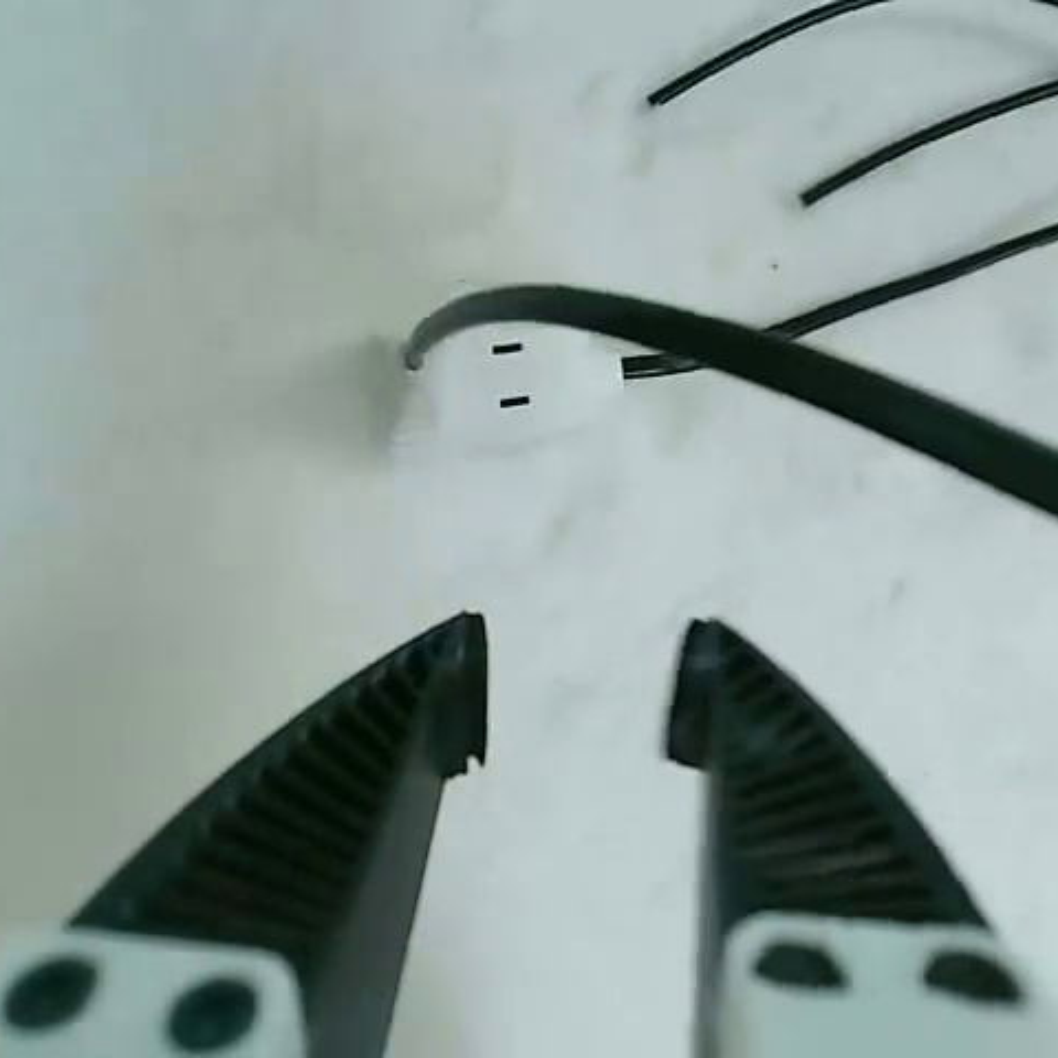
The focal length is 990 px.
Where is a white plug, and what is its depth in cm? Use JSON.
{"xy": [503, 384], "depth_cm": 23.3}
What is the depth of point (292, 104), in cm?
23.1
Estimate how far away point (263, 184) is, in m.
0.231
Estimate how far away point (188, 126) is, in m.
0.230
